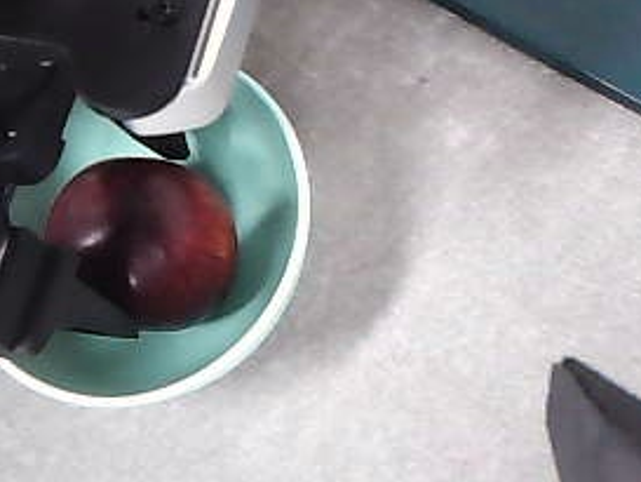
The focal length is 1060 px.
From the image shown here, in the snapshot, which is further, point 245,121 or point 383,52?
point 383,52

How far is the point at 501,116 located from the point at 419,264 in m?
0.061

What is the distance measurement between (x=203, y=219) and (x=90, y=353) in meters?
0.059

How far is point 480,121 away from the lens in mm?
379

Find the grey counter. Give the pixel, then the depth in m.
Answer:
(456, 264), 0.367 m

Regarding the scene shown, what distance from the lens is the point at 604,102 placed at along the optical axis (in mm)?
372

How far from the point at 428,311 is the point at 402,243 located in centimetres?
2.5

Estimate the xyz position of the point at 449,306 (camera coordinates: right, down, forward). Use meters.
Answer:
(0.043, 0.022, 0.363)

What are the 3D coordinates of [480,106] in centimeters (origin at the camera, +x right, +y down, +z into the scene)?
(5.7, -4.8, 38.0)

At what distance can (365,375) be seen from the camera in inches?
14.26

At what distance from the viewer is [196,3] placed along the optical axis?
198 mm

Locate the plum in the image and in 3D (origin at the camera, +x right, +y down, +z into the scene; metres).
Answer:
[142, 243], at (-0.055, 0.001, 0.327)

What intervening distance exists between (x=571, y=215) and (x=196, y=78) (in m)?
0.202

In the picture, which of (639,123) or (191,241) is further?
(639,123)

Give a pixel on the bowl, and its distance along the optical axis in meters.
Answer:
(273, 198), 0.365 meters

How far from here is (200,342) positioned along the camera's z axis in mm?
354

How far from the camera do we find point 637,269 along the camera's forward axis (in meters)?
0.356

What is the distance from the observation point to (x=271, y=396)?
0.366 metres

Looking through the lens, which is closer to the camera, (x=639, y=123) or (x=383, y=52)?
(x=639, y=123)

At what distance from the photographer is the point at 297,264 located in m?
0.326
